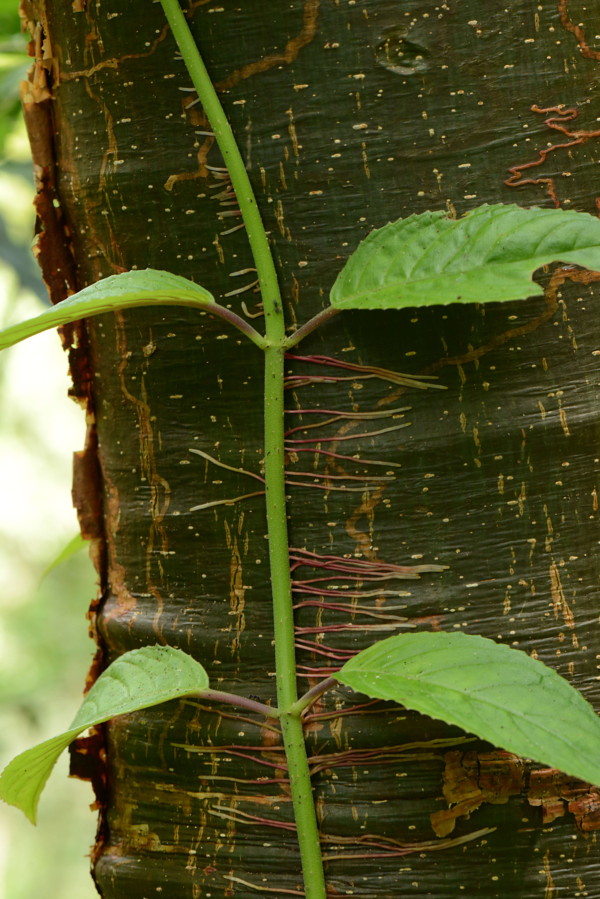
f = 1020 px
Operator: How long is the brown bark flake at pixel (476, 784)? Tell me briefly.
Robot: Around 3.3 centimetres, longest side.
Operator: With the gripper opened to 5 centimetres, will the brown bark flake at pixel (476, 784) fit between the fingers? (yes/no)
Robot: yes
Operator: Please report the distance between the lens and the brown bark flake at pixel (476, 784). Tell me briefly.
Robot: The brown bark flake at pixel (476, 784) sits about 31.6 centimetres away.
